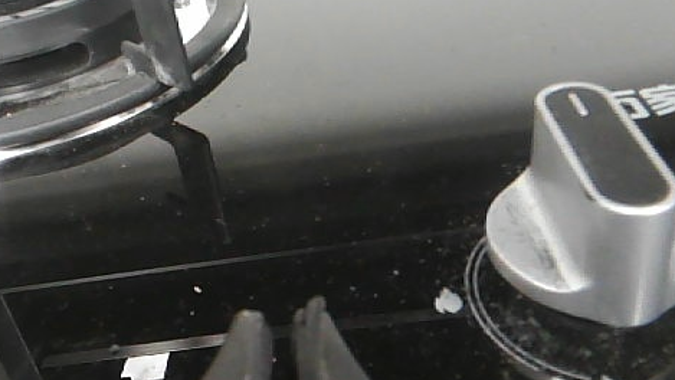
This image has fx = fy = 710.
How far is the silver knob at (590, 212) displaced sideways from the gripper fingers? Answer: Right 5.9 centimetres
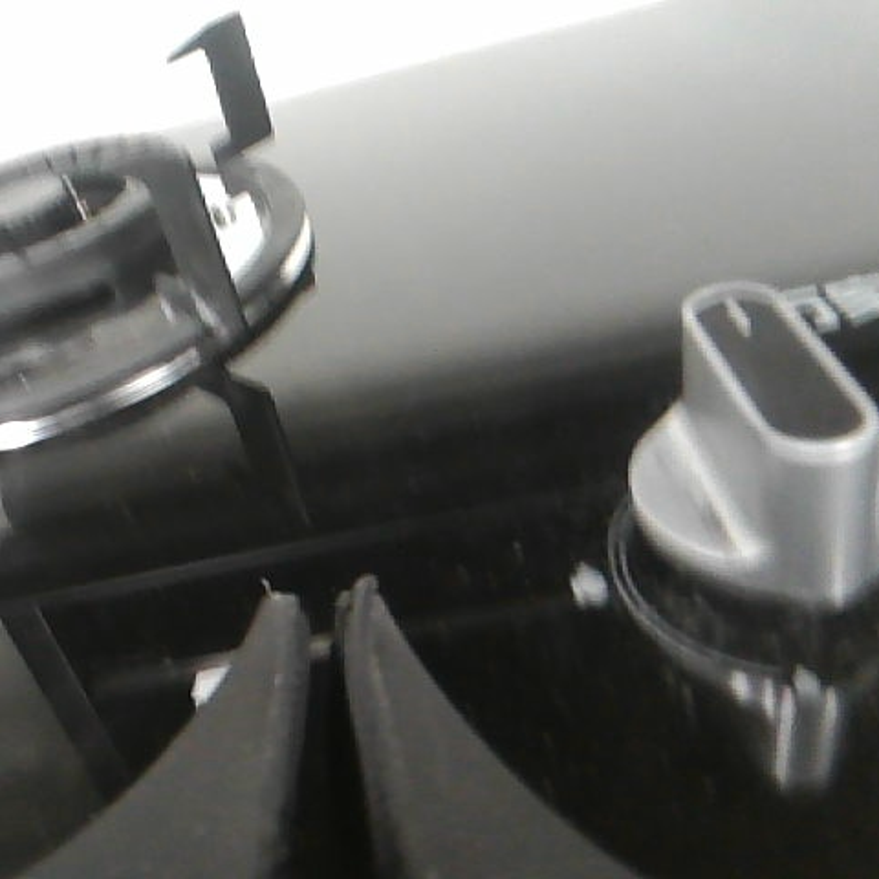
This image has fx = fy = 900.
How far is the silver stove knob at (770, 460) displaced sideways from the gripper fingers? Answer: Right 6.5 centimetres
